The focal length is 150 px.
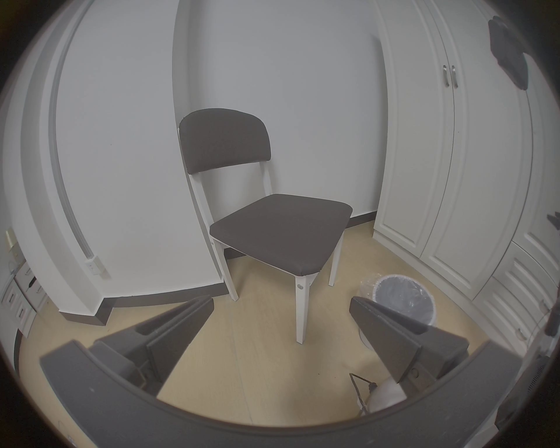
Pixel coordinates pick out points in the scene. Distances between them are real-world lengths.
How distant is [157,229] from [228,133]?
448mm

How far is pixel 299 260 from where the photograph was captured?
0.953 ft

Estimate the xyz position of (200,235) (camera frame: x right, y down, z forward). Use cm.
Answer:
(-30.9, 4.4, 54.7)

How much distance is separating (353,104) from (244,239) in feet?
3.45

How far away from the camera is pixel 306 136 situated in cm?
77.5

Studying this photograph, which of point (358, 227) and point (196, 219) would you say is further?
point (358, 227)

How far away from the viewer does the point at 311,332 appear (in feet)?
1.73

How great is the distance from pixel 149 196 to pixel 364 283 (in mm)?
812

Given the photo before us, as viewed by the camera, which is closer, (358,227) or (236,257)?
(236,257)

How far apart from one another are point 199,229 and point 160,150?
314 millimetres

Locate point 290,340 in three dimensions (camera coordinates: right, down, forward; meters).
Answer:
(0.040, 0.459, 0.506)

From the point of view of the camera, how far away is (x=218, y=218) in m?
0.83

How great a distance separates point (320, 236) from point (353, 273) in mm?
584

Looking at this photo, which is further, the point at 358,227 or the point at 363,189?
the point at 358,227

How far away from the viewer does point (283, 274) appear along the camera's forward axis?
2.735 feet

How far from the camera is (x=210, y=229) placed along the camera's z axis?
46.2 centimetres

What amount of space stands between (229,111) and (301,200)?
42.3cm

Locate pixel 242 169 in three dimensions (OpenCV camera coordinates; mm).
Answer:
(-199, -291, 762)

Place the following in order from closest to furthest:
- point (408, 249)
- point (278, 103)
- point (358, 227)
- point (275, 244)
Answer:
point (275, 244)
point (278, 103)
point (408, 249)
point (358, 227)

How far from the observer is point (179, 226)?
1.661 ft

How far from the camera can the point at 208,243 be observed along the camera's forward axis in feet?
1.91

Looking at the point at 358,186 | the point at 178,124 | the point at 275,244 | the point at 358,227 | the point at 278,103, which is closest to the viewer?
the point at 275,244

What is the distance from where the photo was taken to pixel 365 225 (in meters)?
1.21
